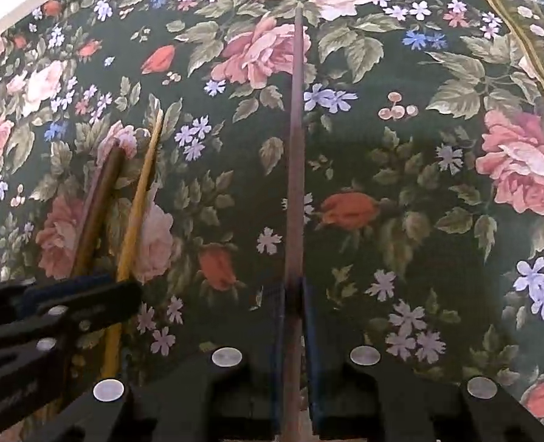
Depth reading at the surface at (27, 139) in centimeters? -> approximately 25.5 centimeters
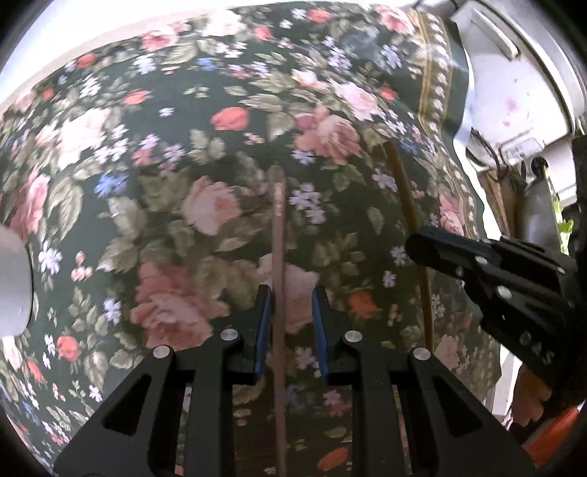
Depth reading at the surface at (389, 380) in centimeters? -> approximately 5.4 centimeters
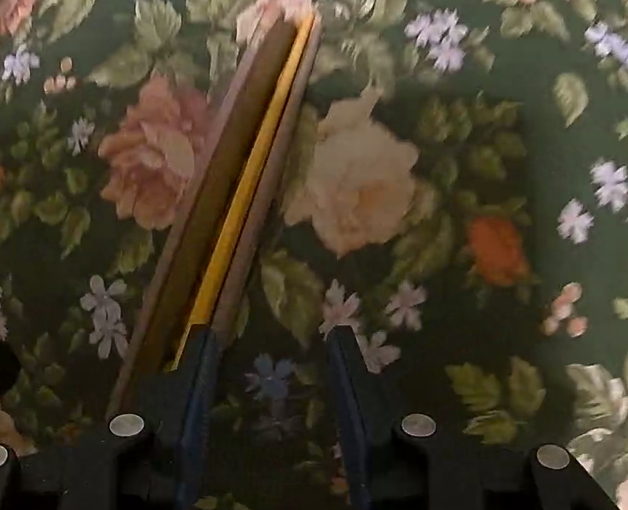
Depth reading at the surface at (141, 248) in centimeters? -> approximately 14.5 centimeters
